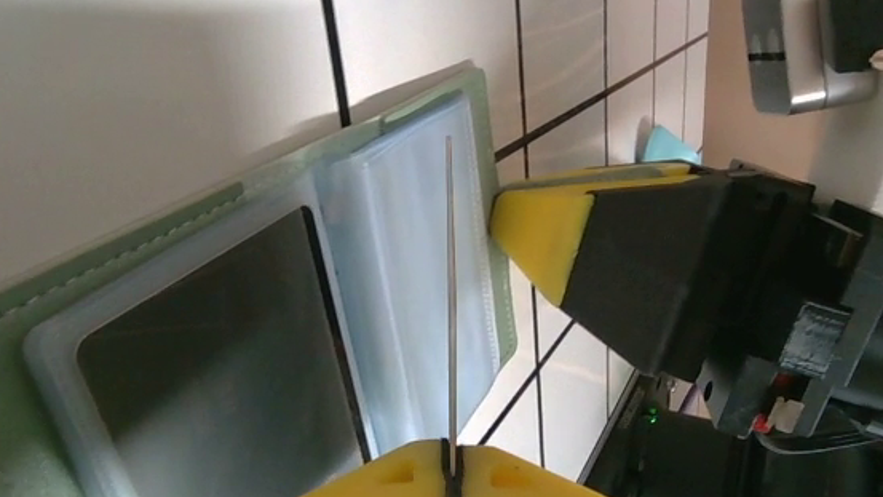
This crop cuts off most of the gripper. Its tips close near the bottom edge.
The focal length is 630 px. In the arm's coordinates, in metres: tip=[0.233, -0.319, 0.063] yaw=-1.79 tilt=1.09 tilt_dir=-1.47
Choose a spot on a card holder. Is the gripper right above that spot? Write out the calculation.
Card holder: at (2, 389)
Where the gripper would land: (234, 410)
Error right in the picture ≈ -0.035 m
Error up in the picture ≈ 0.016 m
Picture right, in the arm's axes = (cos(yaw), sin(yaw)) = (cos(-1.79), sin(-1.79)) = (-0.217, -0.976)
Picture up, in the arm's axes = (-sin(yaw), cos(yaw)) = (0.976, -0.217)
Move = error right * picture right + error up * picture up = -0.035 * (-0.217, -0.976) + 0.016 * (0.976, -0.217) = (0.023, 0.031) m
Target = tip + move = (0.233, -0.319) + (0.023, 0.031) = (0.256, -0.288) m
Distance to move = sqrt(0.023^2 + 0.031^2) = 0.039 m
Lined up (within 0.02 m)? 0.039 >= 0.02, so no
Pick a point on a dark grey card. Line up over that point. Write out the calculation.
Dark grey card: at (211, 371)
Where the gripper would land: (234, 410)
Error right in the picture ≈ -0.004 m
Error up in the picture ≈ 0.009 m
Picture right, in the arm's axes = (cos(yaw), sin(yaw)) = (cos(-1.79), sin(-1.79)) = (-0.217, -0.976)
Picture up, in the arm's axes = (-sin(yaw), cos(yaw)) = (0.976, -0.217)
Move = error right * picture right + error up * picture up = -0.004 * (-0.217, -0.976) + 0.009 * (0.976, -0.217) = (0.010, 0.002) m
Target = tip + move = (0.233, -0.319) + (0.010, 0.002) = (0.243, -0.317) m
Distance to move = sqrt(0.010^2 + 0.002^2) = 0.010 m
Lined up already (within 0.02 m)? 0.010 < 0.02, so yes
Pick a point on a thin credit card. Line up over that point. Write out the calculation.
Thin credit card: at (449, 293)
Where the gripper would land: (234, 410)
Error right in the picture ≈ 0.081 m
Error up in the picture ≈ 0.004 m
Picture right, in the arm's axes = (cos(yaw), sin(yaw)) = (cos(-1.79), sin(-1.79)) = (-0.217, -0.976)
Picture up, in the arm's axes = (-sin(yaw), cos(yaw)) = (0.976, -0.217)
Move = error right * picture right + error up * picture up = 0.081 * (-0.217, -0.976) + 0.004 * (0.976, -0.217) = (-0.014, -0.080) m
Target = tip + move = (0.233, -0.319) + (-0.014, -0.080) = (0.219, -0.399) m
Distance to move = sqrt((-0.014)^2 + (-0.080)^2) = 0.081 m
Lined up already (within 0.02 m)? 0.081 >= 0.02, so no
